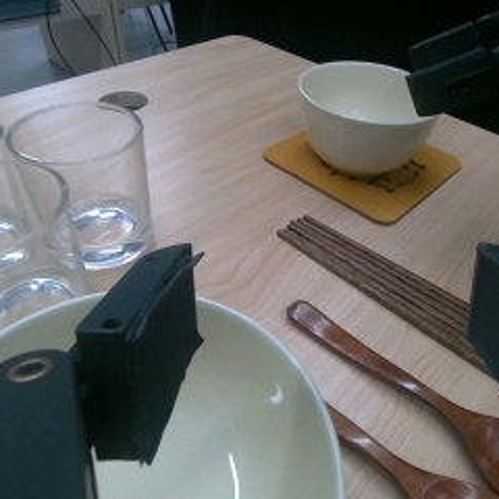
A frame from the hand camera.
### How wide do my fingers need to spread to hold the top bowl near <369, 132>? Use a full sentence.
The estimated width of the top bowl near <369, 132> is 96 millimetres.

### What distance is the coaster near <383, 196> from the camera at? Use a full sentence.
The coaster near <383, 196> lies at roughly 373 millimetres from the camera.

